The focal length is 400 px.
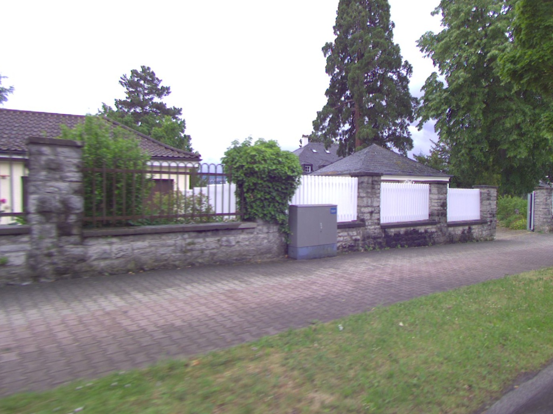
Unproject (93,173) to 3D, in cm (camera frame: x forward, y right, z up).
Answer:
(704, -308, 54)

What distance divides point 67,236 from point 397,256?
6361 millimetres

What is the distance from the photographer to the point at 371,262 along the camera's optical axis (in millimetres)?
7959

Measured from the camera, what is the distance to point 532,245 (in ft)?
39.5

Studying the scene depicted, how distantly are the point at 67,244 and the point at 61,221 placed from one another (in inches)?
12.9

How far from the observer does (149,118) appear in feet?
156

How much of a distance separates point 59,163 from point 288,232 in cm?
429

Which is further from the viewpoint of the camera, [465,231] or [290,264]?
[465,231]

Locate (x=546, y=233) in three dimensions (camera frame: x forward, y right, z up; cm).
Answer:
(1617, 1149, -110)

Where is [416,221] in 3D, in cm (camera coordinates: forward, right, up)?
(1104, 396, -41)

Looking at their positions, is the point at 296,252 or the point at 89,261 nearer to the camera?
the point at 89,261

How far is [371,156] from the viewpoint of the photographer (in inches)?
864

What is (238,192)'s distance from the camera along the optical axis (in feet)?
26.0

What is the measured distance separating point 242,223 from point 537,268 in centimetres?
601

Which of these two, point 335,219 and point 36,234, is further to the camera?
point 335,219

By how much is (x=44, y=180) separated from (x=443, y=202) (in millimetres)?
10295

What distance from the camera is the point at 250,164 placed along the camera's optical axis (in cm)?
770

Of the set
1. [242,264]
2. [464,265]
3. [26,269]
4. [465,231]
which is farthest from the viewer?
[465,231]

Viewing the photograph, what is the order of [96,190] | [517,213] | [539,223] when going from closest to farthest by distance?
[96,190] < [539,223] < [517,213]

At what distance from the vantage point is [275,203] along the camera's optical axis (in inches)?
318

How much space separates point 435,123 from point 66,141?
99.2 feet

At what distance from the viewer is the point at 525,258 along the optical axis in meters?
9.18

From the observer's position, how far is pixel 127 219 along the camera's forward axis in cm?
710
